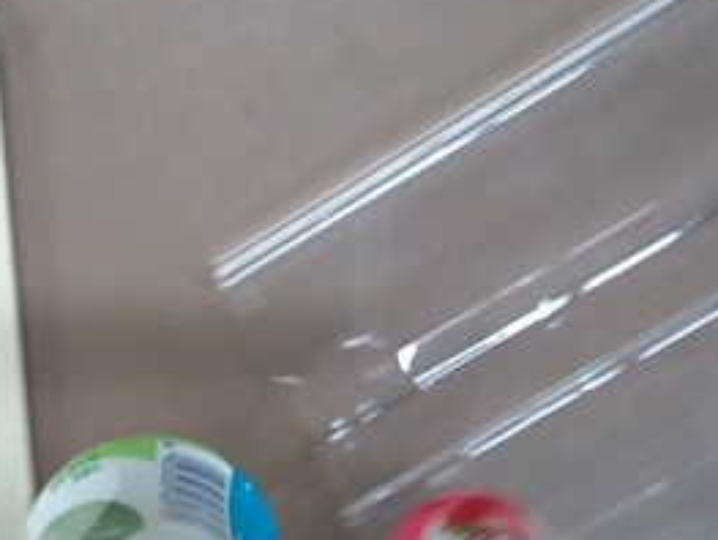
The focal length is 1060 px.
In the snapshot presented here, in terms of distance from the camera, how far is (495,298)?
42.1 cm

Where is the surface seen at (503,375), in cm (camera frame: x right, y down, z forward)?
(5.6, 4.2, 42.4)

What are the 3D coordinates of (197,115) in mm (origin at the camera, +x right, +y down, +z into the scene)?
(-62, -58, 399)

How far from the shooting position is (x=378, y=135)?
409 mm

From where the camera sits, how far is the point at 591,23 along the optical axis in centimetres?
41.5

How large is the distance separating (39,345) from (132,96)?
10.3 centimetres

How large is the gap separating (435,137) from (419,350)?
0.082 meters

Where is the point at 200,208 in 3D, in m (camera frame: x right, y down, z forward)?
(-0.061, -0.023, 0.403)

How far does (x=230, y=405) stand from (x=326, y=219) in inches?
3.22

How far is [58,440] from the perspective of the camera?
0.405 metres

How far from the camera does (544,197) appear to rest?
420 millimetres

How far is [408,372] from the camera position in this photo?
1.378 ft

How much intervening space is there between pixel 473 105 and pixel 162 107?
117mm

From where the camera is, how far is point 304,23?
40.1 centimetres

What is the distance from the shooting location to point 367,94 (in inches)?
16.02

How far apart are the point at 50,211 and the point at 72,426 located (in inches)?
3.38

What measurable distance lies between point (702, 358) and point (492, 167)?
11.4cm

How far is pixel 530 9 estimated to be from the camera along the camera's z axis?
41.2cm
